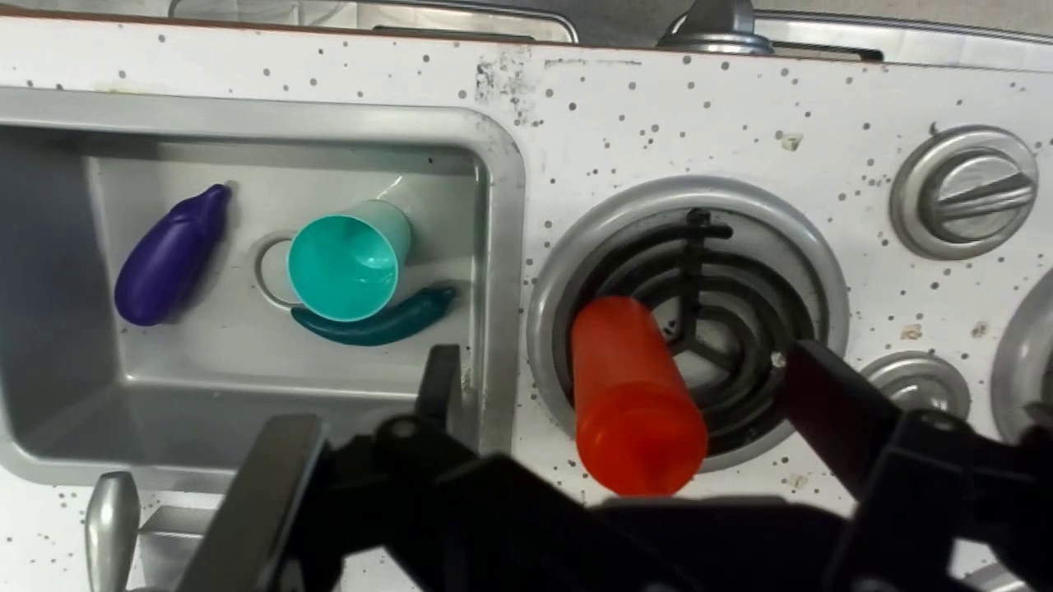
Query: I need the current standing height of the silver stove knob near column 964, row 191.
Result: 1.9 centimetres
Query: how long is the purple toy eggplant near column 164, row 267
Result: 8.5 centimetres
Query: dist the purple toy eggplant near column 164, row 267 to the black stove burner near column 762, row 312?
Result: 29.4 centimetres
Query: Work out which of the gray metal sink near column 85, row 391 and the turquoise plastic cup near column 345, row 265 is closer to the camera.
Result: the turquoise plastic cup
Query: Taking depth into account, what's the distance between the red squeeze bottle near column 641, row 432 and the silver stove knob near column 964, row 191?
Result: 16.2 centimetres
